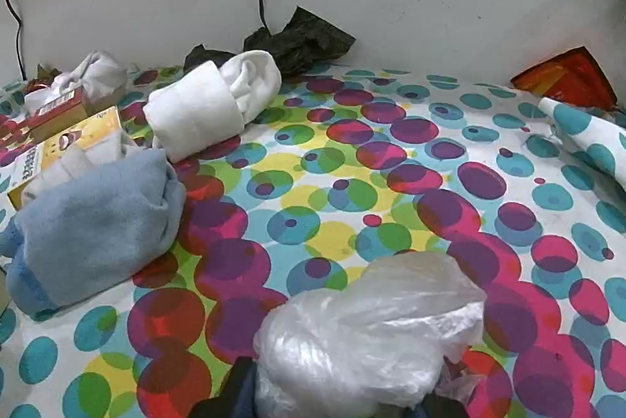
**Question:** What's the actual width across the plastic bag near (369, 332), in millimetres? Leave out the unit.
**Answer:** 34

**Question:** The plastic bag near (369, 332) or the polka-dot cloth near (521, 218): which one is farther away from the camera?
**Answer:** polka-dot cloth

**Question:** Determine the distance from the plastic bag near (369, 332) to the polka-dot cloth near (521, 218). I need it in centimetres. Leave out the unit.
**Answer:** 12.4

